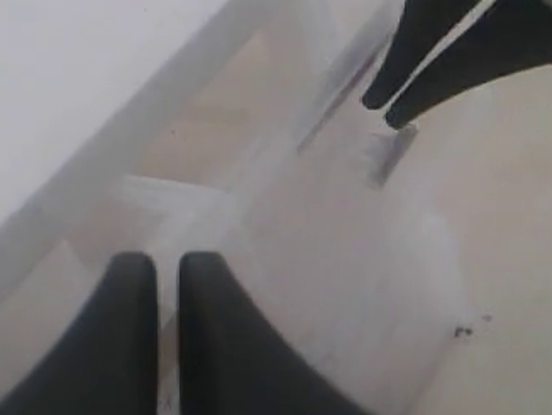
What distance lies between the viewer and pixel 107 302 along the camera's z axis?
0.10 metres

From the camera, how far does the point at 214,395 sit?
83mm

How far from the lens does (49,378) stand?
3.31 inches

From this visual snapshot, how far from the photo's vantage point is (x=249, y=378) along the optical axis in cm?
8.5

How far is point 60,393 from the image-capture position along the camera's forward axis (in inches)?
3.13

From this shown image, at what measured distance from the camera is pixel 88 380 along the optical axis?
0.269 ft

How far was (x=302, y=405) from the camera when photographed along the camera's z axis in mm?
80
